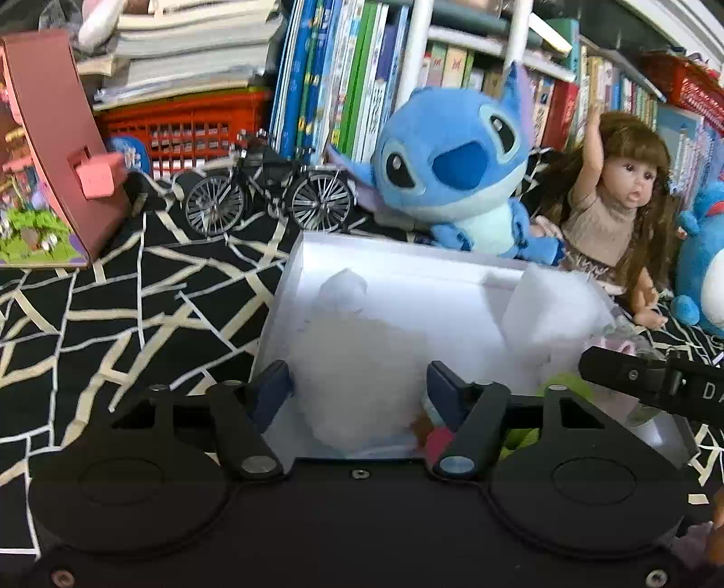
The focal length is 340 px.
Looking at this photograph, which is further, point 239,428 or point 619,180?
point 619,180

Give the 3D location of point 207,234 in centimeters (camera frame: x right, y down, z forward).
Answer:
(-15.4, -5.1, 31.5)

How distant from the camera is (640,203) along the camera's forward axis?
0.266m

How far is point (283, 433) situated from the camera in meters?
0.157

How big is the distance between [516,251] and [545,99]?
0.730 ft

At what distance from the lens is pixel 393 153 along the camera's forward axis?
26.9 centimetres

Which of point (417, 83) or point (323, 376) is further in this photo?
point (417, 83)

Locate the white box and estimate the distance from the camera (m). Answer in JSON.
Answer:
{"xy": [290, 276], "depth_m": 0.228}

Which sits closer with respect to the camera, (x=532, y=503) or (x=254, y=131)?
(x=532, y=503)

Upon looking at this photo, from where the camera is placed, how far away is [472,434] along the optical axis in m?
0.070

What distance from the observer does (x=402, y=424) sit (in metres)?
0.137

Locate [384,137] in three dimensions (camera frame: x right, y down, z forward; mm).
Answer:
(22, -130, 276)

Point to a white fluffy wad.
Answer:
[362, 362]

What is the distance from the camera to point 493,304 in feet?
0.895

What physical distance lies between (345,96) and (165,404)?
34.4cm

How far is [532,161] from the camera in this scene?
35.1cm

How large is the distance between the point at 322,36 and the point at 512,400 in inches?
13.78

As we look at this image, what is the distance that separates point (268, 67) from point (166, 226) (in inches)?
7.70

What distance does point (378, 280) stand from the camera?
0.276 m
